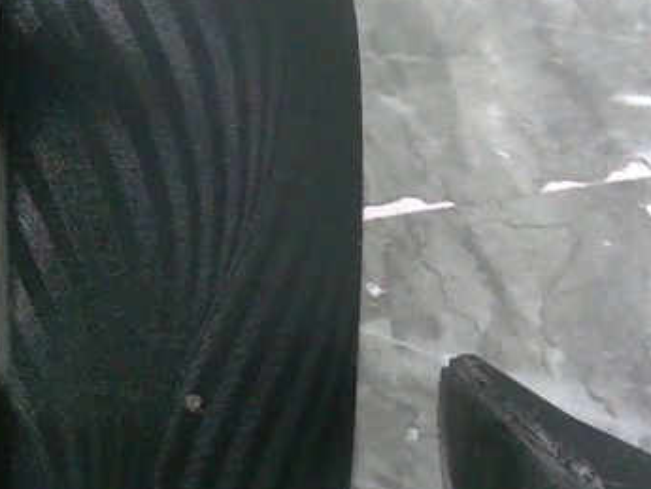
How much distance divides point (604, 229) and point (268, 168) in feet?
0.207

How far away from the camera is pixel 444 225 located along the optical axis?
0.509ft

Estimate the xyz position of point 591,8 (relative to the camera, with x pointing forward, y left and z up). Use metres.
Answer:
(0.146, -0.046, 0.041)

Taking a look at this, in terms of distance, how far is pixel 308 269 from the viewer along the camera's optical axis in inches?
4.87

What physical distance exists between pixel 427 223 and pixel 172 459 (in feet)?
0.219

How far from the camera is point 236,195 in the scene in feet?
0.389

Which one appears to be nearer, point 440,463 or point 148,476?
point 148,476

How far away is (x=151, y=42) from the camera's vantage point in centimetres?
11.5

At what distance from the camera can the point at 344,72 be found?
126 millimetres

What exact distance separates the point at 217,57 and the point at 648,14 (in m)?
0.076

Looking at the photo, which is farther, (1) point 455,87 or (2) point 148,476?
(1) point 455,87

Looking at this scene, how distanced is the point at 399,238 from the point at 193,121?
5.5cm

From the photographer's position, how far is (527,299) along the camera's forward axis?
150 mm

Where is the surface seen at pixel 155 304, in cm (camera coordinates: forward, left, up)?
(11.6, 2.5, -0.9)

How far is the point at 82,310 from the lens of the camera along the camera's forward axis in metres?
0.115

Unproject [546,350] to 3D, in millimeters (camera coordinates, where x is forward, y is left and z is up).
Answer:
(149, -39, -19)

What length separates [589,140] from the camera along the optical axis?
146 mm

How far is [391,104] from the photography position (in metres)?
0.158

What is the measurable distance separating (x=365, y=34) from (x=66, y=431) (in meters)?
0.092
